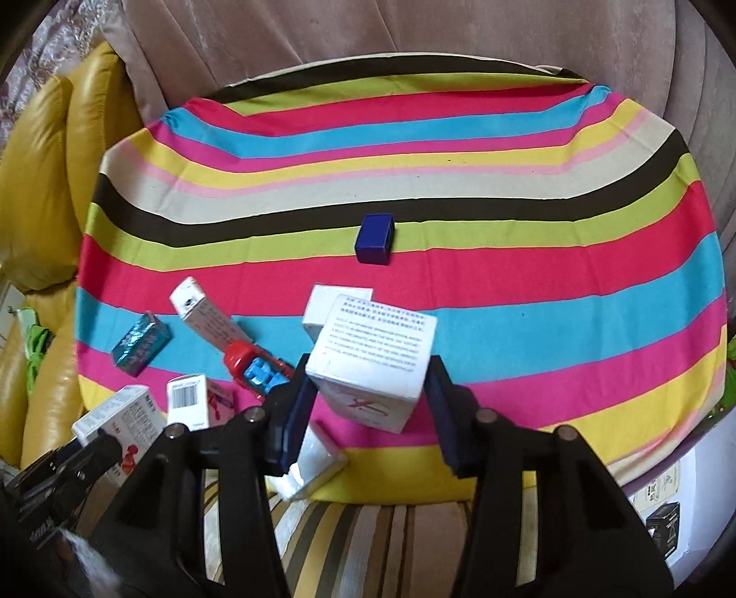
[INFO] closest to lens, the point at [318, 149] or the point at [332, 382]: point at [332, 382]
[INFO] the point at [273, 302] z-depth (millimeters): 249
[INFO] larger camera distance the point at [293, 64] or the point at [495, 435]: point at [293, 64]
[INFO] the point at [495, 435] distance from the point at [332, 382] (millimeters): 55
